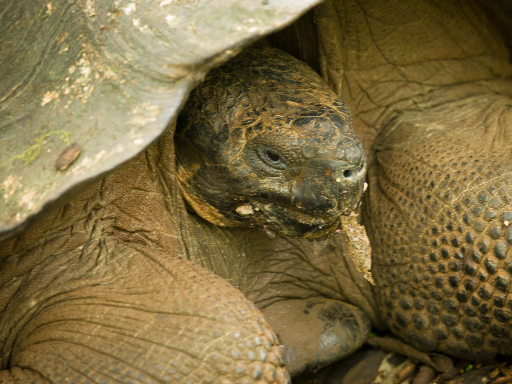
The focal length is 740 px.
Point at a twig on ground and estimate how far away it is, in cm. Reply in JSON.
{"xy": [401, 349], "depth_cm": 54.9}
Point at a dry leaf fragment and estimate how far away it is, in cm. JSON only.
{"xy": [358, 246], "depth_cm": 48.8}
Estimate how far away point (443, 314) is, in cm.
51.4
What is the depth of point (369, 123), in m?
0.600
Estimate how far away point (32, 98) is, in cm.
42.4
